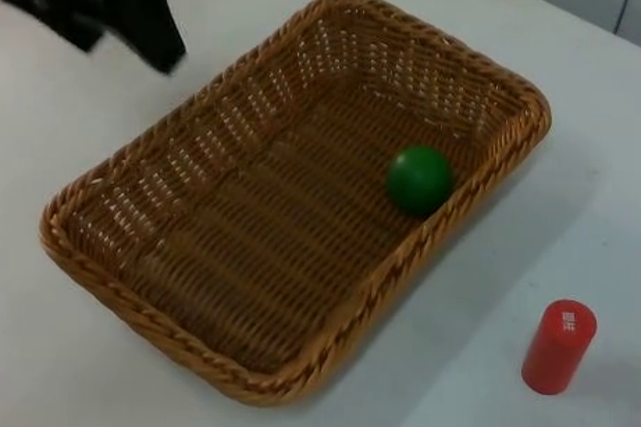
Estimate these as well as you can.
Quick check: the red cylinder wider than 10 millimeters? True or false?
true
